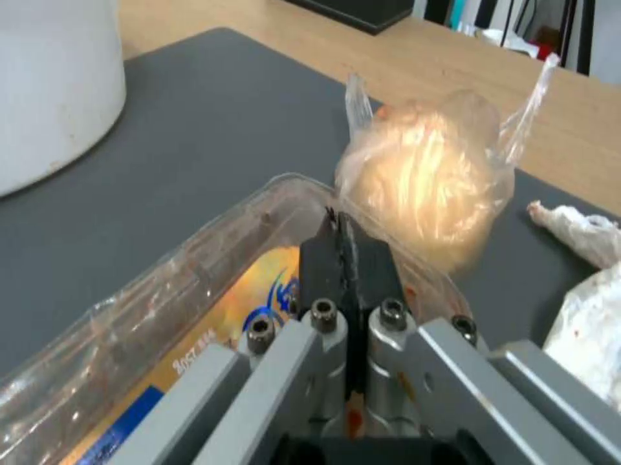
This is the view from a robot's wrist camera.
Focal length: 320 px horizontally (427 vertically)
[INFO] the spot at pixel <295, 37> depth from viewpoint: 36.3 centimeters
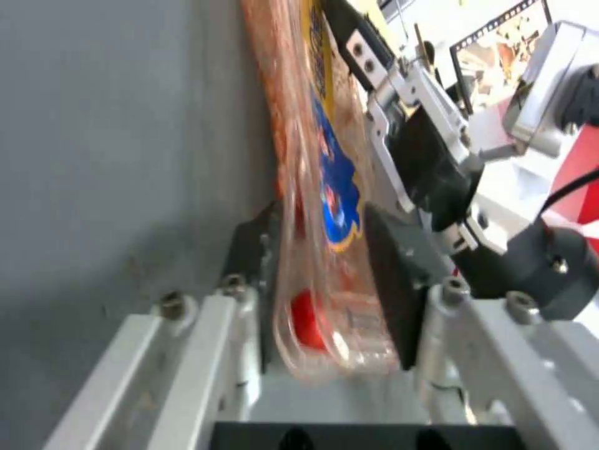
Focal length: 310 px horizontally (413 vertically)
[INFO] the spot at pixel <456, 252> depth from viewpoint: 17.2 centimeters
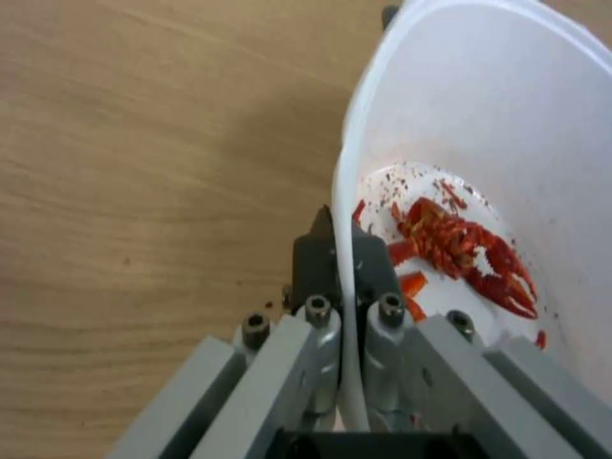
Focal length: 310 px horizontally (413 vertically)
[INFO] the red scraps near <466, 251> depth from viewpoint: 20.8 centimeters
